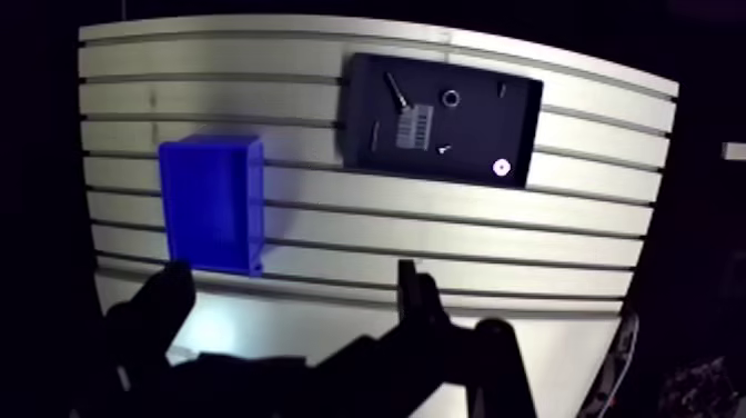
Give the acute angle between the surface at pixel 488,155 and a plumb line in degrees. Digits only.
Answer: 88
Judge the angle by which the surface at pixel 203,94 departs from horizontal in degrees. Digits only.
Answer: 0
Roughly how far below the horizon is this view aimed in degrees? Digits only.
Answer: 71
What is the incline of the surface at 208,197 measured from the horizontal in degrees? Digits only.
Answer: 4
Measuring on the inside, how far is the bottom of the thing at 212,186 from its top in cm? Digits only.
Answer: 7.1
